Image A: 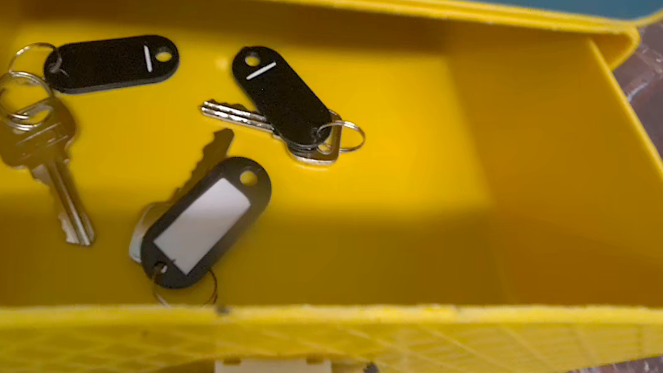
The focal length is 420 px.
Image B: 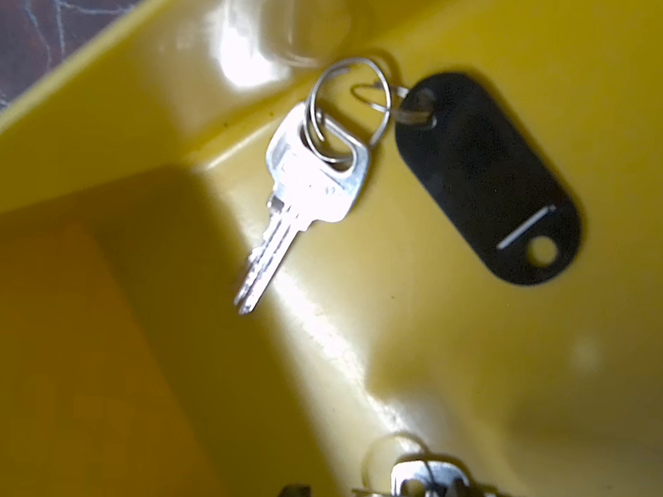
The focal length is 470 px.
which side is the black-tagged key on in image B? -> right
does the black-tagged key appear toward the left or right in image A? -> left
